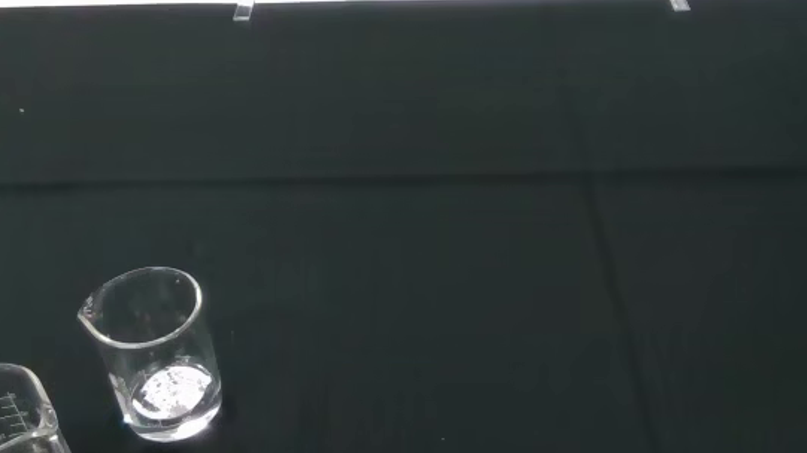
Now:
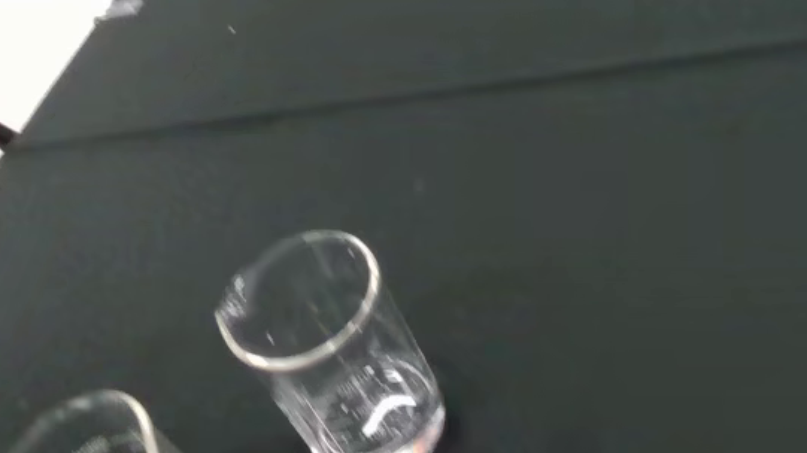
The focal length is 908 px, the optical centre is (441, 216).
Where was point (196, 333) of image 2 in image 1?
[13, 343]
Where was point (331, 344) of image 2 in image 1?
[171, 333]
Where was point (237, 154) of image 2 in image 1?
[37, 209]
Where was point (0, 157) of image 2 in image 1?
out of view
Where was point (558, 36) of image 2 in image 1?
[302, 146]
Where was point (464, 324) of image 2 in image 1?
[235, 339]
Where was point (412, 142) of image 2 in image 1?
[191, 212]
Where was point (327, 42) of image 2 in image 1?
[113, 128]
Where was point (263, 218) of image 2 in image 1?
[66, 260]
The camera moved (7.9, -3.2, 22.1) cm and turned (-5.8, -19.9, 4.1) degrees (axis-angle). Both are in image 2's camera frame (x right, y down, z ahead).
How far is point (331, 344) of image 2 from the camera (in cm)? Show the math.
Same point in image 1: (171, 333)
Lens distortion: small
Corrected for the turn = (171, 333) rotated by (5.8, 19.9, -4.1) degrees = (500, 244)
Parallax in x = 500 − 331 = 169 px
Pixels from centre = 500 − 441 = 59 px
Depth = (focal length × move right − pixels from centre × move ahead) / parallax = (908 × 7.9 − 59 × 22.1) / 169 = (7173.2 − 1303.9) / 169 = 5869.3 / 169 = 34.7 cm
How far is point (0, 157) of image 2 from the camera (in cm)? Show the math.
Same point in image 1: out of view, so can't triangulate
Depth ≈ 70.5 cm
